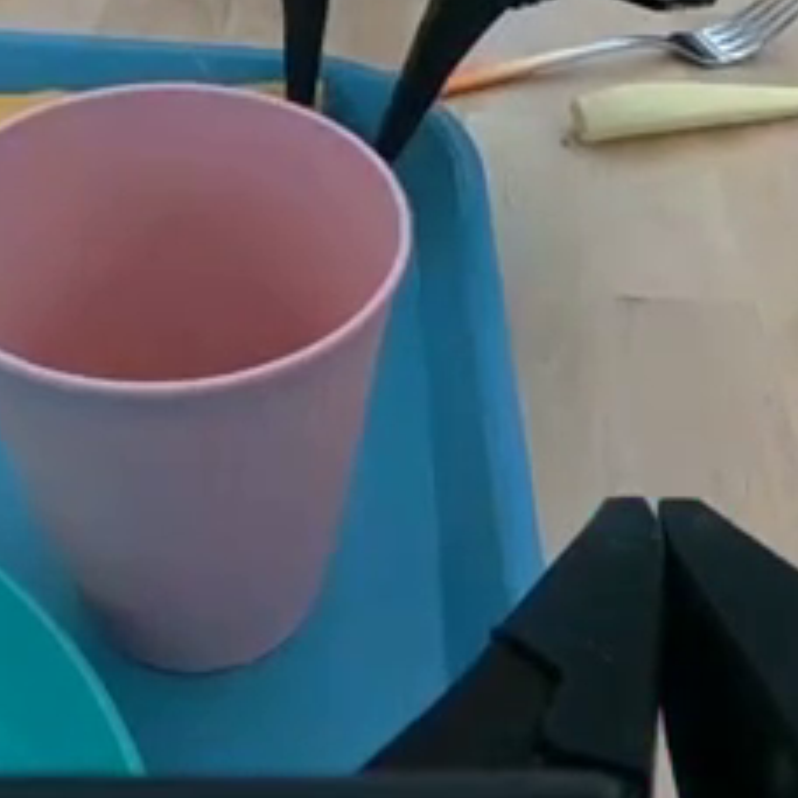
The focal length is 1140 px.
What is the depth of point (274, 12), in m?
0.466
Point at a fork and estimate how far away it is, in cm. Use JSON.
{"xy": [729, 40], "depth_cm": 49.7}
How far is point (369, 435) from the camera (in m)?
0.311
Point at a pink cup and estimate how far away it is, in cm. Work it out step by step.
Location: (162, 225)
Edges: (85, 97), (327, 559)
Apparent span = sqrt((327 - 85)**2 + (559 - 97)**2) = 522 px
Real span ~ 10.5 cm
Distance = focal length * real span / apparent span = 1140 * 10.5 / 522 = 22.9 cm
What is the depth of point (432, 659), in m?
0.265
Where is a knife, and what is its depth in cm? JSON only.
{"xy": [621, 113], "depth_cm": 43.2}
